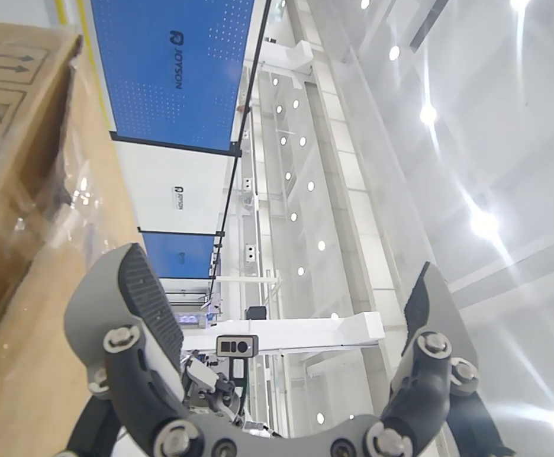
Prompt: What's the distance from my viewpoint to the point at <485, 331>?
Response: About 384.1 cm

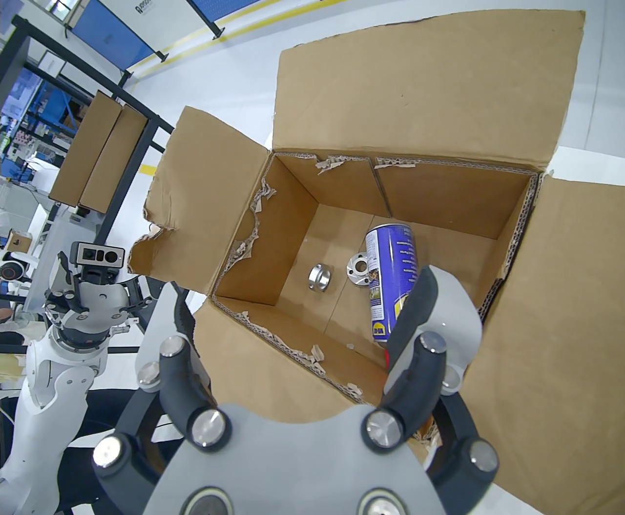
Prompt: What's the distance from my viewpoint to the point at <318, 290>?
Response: About 41.4 cm

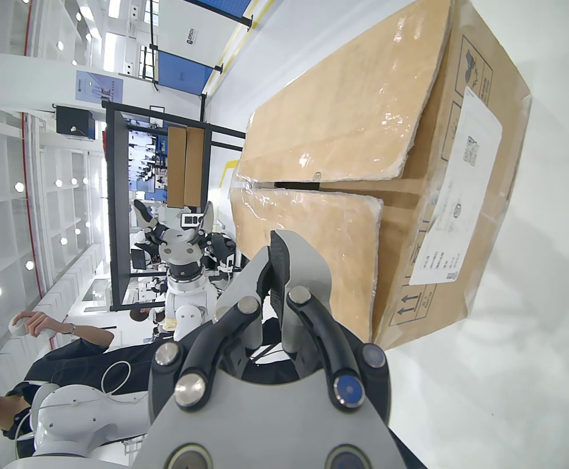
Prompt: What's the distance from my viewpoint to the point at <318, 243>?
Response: About 19.3 cm

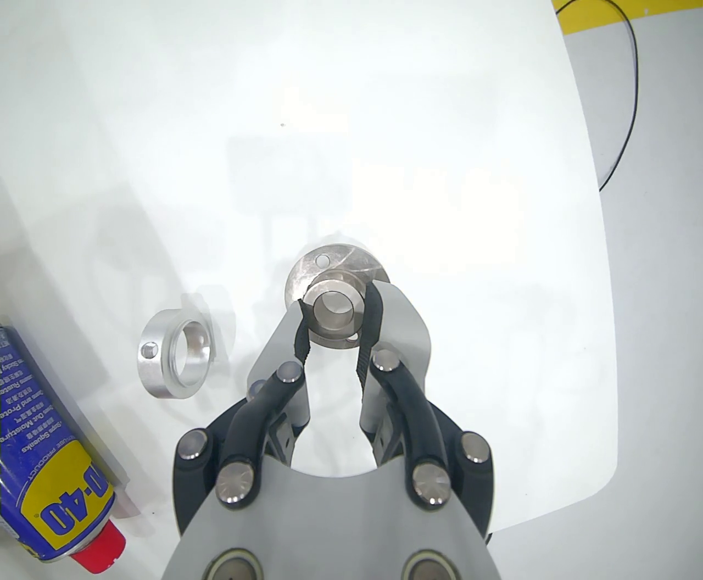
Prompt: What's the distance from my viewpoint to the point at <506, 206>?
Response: About 15.4 cm

